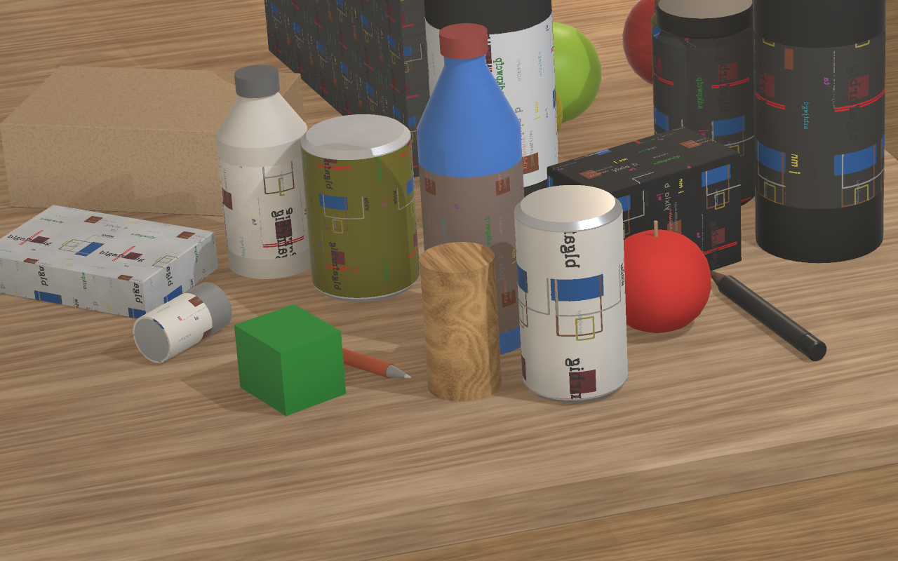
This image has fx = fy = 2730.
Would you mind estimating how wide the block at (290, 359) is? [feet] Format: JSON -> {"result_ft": 0.2}
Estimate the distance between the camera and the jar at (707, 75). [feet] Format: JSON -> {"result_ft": 6.2}
